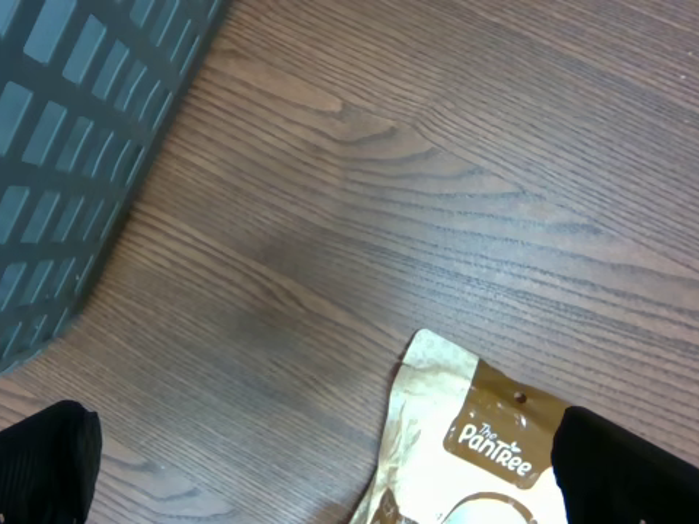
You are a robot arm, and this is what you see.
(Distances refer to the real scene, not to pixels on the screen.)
Q: Any idea how far the spot at 622,66 is from the spot at 644,114?
A: 1.3 inches.
Q: Distance of the spot at 622,66 from the lens?
A: 12.3 inches.
Q: If I'm looking through this camera, how far away is the spot at 169,171?
A: 12.6 inches.
Q: Where along the depth axis is the spot at 644,114, counting from the camera?
A: 12.3 inches.
Q: What is the Euclidean distance between the spot at 179,134 and the spot at 439,136?
A: 6.9 inches.
Q: Depth reading at the spot at 207,120?
A: 12.5 inches.
